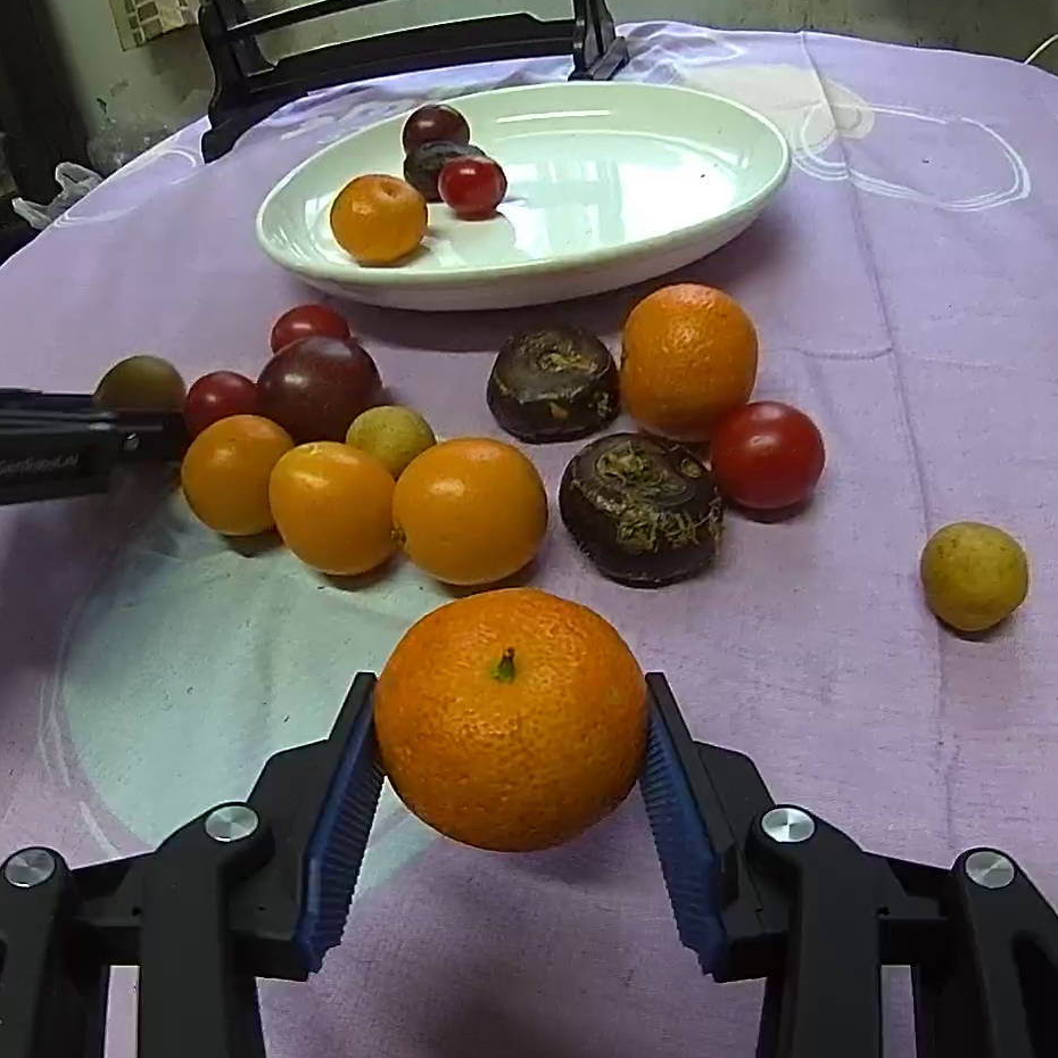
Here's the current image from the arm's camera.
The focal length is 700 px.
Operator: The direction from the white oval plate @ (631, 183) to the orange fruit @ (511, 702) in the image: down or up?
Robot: down
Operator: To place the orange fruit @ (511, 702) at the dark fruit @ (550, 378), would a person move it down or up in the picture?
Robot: up
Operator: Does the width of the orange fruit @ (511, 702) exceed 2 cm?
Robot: yes
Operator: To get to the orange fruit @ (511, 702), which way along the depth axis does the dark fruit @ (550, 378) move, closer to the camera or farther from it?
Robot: closer
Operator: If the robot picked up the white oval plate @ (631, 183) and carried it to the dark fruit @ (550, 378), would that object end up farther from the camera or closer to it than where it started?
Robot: closer
